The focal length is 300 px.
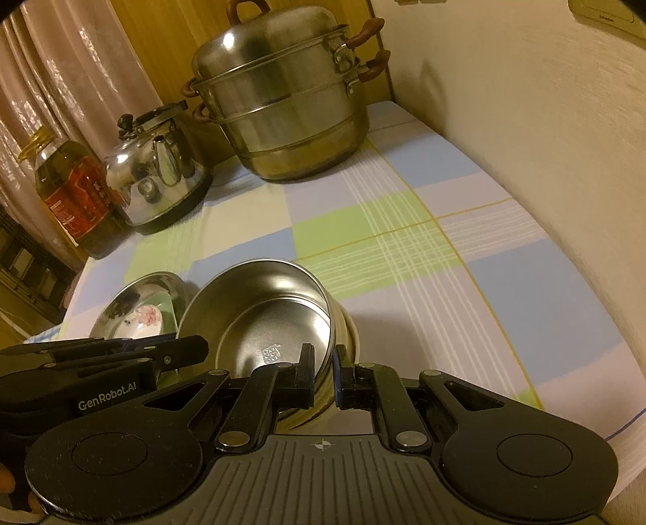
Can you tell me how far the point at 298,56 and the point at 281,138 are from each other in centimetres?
13.5

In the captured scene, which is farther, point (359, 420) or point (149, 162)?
point (149, 162)

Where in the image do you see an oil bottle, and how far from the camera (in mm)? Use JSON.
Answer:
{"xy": [69, 194], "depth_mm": 459}

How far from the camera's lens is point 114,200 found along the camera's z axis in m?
0.518

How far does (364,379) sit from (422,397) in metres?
0.021

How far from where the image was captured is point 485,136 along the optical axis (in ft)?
1.148

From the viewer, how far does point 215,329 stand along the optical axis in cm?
19.9

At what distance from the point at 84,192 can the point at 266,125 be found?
44.4 cm

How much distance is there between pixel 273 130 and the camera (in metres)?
0.420

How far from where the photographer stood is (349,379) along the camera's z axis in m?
0.097

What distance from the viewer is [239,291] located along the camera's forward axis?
20.0 cm

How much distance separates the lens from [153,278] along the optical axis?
1.348ft

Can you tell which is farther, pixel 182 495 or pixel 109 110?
pixel 109 110

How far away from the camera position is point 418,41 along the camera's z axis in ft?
1.252

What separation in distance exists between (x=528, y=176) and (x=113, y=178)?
70.6 centimetres

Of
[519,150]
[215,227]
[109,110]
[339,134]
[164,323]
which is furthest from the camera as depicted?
[109,110]

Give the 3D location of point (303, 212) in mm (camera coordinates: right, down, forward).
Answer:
(-26, -98, 437)

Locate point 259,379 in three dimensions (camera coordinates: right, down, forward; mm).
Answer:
(-19, 31, 89)
